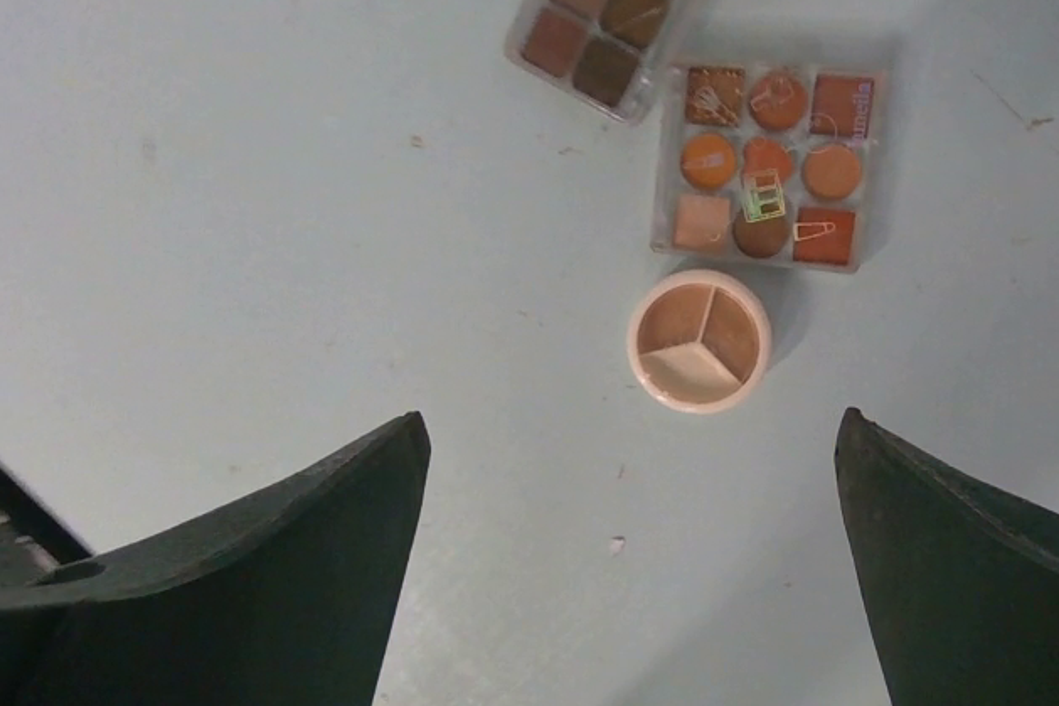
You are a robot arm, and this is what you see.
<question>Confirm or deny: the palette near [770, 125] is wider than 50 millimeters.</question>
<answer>yes</answer>
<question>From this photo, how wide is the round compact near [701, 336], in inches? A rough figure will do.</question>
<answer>2 inches</answer>
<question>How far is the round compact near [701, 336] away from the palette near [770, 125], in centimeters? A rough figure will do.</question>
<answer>7 centimeters</answer>
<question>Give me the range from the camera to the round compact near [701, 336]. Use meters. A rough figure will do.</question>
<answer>0.25 meters</answer>
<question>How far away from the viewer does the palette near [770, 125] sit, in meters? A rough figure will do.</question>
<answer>0.24 meters</answer>
